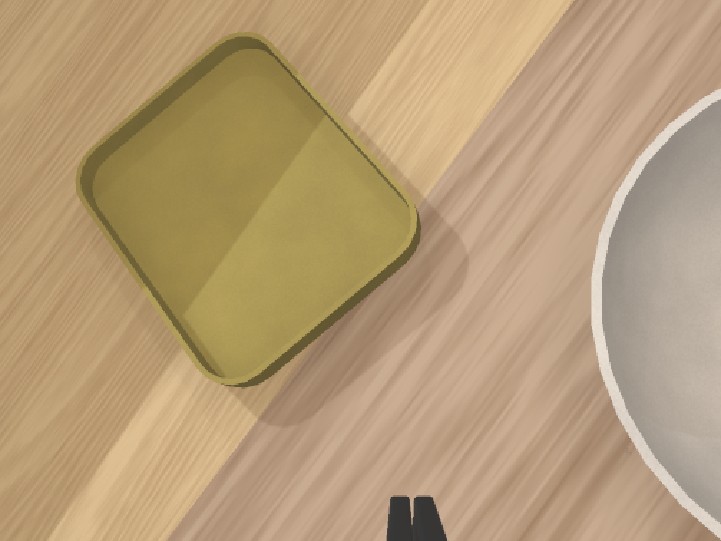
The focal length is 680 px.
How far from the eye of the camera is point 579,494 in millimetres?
232

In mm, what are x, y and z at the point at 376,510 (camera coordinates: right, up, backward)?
(6, -89, -246)

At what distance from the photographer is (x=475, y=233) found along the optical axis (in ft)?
0.87

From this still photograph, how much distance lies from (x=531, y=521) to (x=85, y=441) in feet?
0.59

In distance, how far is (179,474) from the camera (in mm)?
267

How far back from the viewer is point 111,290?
296mm

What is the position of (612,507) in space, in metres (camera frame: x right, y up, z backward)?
(0.087, -0.082, -0.229)

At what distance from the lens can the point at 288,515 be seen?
253 mm

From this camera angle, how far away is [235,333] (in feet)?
0.90

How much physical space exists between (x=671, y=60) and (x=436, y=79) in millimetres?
93

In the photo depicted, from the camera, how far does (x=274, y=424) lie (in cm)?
26.3

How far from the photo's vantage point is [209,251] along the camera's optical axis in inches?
11.27

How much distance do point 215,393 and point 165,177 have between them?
99 millimetres

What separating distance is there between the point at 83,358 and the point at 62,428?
3.0 centimetres
